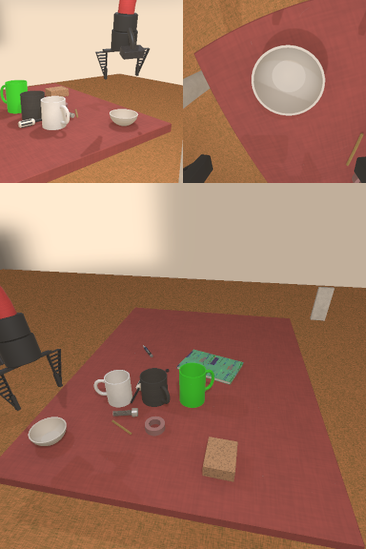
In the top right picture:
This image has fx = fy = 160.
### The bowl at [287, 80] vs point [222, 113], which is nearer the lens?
the bowl at [287, 80]

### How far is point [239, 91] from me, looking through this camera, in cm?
24.0 centimeters

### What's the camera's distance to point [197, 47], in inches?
44.0 inches

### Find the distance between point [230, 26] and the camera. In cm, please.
104.4 centimeters

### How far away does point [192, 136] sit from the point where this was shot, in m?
1.435 meters

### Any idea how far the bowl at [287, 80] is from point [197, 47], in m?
1.146 meters

